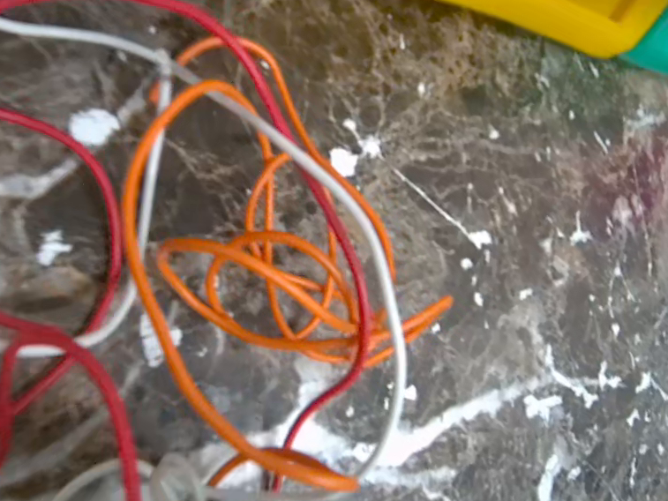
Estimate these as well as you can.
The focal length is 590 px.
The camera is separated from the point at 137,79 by 0.115 meters.
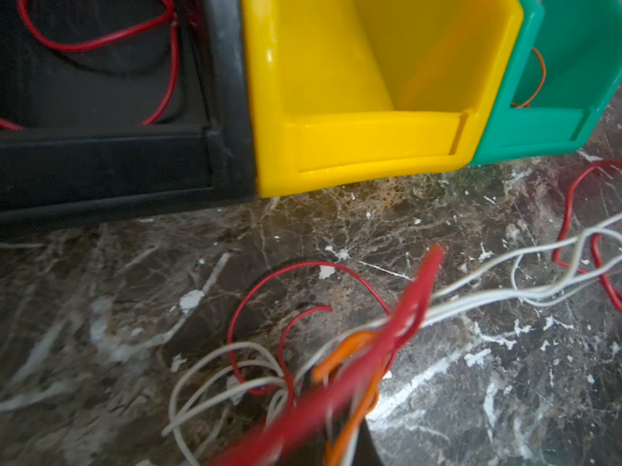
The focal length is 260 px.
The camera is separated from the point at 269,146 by 0.096 meters.
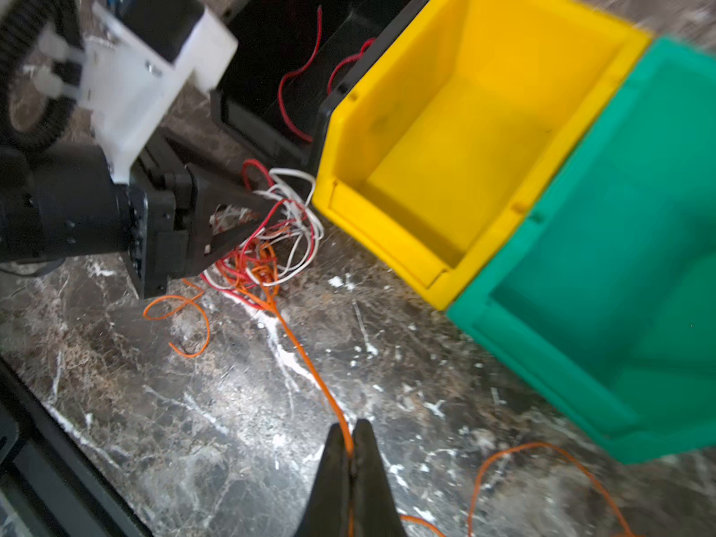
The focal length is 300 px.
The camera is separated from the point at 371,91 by 0.183 meters.
